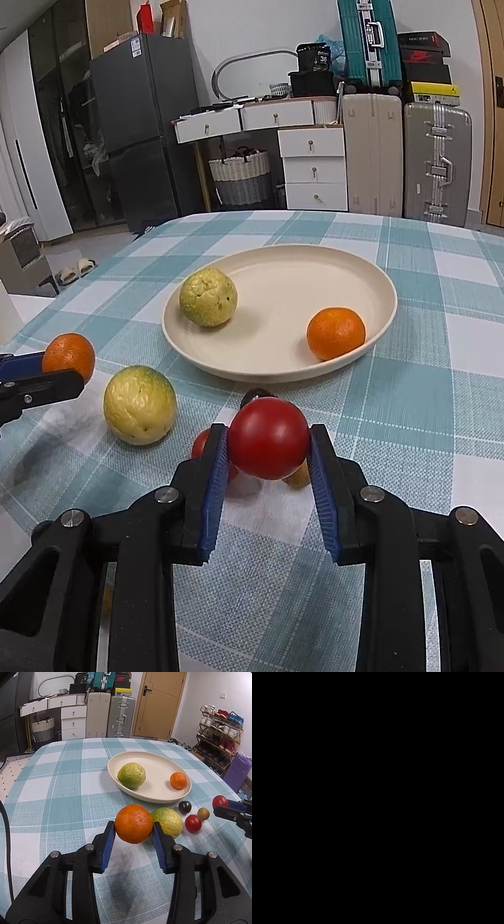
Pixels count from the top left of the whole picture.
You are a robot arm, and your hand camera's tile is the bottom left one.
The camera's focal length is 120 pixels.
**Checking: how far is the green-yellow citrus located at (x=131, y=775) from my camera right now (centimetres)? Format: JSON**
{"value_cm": 20.6}

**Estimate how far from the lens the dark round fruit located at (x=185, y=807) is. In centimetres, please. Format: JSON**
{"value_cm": 19.8}

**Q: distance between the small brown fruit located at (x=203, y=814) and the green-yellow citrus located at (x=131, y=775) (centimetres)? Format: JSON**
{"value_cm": 15.3}

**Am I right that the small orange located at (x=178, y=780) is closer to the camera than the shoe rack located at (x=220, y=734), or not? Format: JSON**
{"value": true}

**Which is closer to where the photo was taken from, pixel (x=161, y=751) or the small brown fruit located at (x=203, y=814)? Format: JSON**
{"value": "small brown fruit located at (x=203, y=814)"}

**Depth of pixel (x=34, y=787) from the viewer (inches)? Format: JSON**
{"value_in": 8.1}

